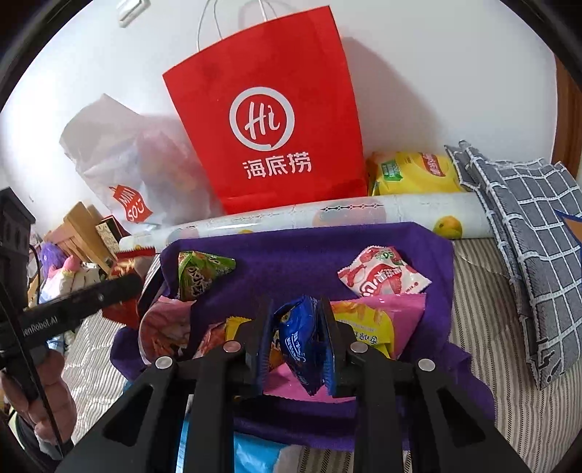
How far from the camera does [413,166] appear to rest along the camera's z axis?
0.904ft

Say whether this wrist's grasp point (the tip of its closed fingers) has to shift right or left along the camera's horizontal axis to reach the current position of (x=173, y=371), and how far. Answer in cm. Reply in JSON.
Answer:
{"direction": "left", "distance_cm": 4.4}

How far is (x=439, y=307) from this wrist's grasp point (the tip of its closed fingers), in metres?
0.114

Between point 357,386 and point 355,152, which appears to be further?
point 355,152

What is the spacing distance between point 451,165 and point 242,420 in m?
0.403

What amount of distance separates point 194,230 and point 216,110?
171 mm

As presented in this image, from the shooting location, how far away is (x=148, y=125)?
0.897 feet

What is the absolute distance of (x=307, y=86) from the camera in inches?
7.55

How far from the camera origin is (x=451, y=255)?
19.2 cm

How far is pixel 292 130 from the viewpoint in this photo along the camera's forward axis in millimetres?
235

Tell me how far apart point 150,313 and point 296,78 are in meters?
0.287

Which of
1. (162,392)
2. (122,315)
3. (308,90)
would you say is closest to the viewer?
(162,392)

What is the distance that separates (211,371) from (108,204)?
48.9cm

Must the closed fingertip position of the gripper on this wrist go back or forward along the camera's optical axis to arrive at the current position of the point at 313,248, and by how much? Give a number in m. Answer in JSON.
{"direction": "forward", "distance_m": 0.126}

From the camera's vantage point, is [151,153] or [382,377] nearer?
[382,377]

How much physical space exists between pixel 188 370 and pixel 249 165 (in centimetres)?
26.9

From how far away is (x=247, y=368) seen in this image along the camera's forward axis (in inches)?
2.86

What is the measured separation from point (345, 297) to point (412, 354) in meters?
0.089

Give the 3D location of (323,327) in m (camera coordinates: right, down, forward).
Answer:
(0.012, 0.035, 0.093)

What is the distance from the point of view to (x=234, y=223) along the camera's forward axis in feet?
0.937

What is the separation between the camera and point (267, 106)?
218mm

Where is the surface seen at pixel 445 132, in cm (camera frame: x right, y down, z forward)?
(24.9, -19.2, 27.4)

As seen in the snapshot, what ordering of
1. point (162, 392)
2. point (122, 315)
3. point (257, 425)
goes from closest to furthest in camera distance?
point (162, 392) → point (257, 425) → point (122, 315)

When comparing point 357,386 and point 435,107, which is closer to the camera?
point 357,386

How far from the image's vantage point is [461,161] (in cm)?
24.7

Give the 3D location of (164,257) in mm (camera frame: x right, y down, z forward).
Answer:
(-189, 15, 285)

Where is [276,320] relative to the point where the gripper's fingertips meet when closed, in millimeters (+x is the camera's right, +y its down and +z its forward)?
(-10, -2, -26)
